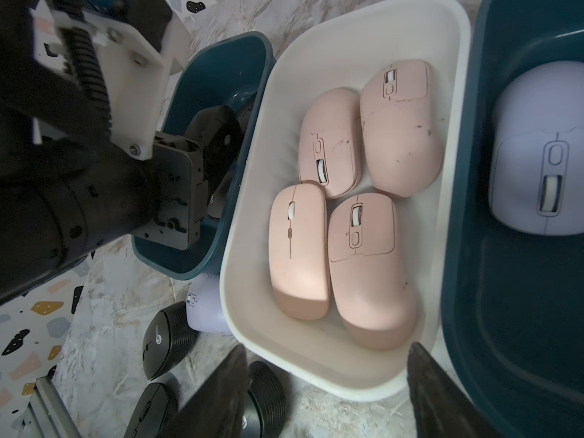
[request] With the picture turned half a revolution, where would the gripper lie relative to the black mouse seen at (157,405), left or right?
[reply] left
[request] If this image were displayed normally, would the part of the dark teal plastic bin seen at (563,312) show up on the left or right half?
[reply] right
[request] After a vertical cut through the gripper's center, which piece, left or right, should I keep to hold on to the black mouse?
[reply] left
